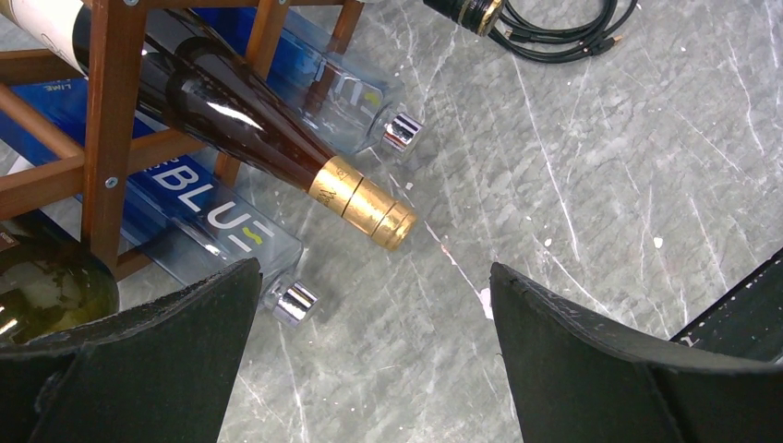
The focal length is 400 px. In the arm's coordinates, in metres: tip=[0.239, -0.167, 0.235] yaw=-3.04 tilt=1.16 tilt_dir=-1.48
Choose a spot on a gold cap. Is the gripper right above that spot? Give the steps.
Gold cap: pixel (343, 191)
Going straight down, the gripper lands at: (379, 307)
Offset right in the picture ≈ -0.021 m
Offset up in the picture ≈ 0.057 m
Picture right, in the arm's axes = (cos(yaw), sin(yaw)) = (cos(-3.04), sin(-3.04)) = (-0.995, -0.101)
Picture up, in the arm's axes = (-sin(yaw), cos(yaw)) = (0.101, -0.995)
Move = offset right · picture right + offset up · picture up = -0.021 · (-0.995, -0.101) + 0.057 · (0.101, -0.995) = (0.027, -0.055) m
Goal = tip + move = (0.239, -0.167) + (0.027, -0.055) = (0.266, -0.222) m
Distance to move = √(0.027² + (-0.055)²) = 0.061 m
Lined up (within 0.02 m)? 0.061 ≥ 0.02, so no
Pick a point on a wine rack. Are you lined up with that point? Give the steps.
Wine rack: pixel (93, 166)
Going straight down, the gripper lands at: (379, 307)
Offset right in the picture ≈ -0.154 m
Offset up in the picture ≈ 0.062 m
Picture right, in the arm's axes = (cos(yaw), sin(yaw)) = (cos(-3.04), sin(-3.04)) = (-0.995, -0.101)
Picture up, in the arm's axes = (-sin(yaw), cos(yaw)) = (0.101, -0.995)
Move = offset right · picture right + offset up · picture up = -0.154 · (-0.995, -0.101) + 0.062 · (0.101, -0.995) = (0.159, -0.046) m
Goal = tip + move = (0.239, -0.167) + (0.159, -0.046) = (0.398, -0.213) m
Distance to move = √(0.159² + (-0.046)²) = 0.166 m
Lined up (within 0.02 m)? 0.166 ≥ 0.02, so no
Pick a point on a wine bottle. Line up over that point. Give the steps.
Wine bottle: pixel (205, 94)
Going straight down, the gripper lands at: (379, 307)
Offset right in the picture ≈ -0.103 m
Offset up in the picture ≈ 0.112 m
Picture right, in the arm's axes = (cos(yaw), sin(yaw)) = (cos(-3.04), sin(-3.04)) = (-0.995, -0.101)
Picture up, in the arm's axes = (-sin(yaw), cos(yaw)) = (0.101, -0.995)
Move = offset right · picture right + offset up · picture up = -0.103 · (-0.995, -0.101) + 0.112 · (0.101, -0.995) = (0.114, -0.101) m
Goal = tip + move = (0.239, -0.167) + (0.114, -0.101) = (0.353, -0.268) m
Distance to move = √(0.114² + (-0.101)²) = 0.152 m
Lined up already (within 0.02 m)? 0.152 ≥ 0.02, so no
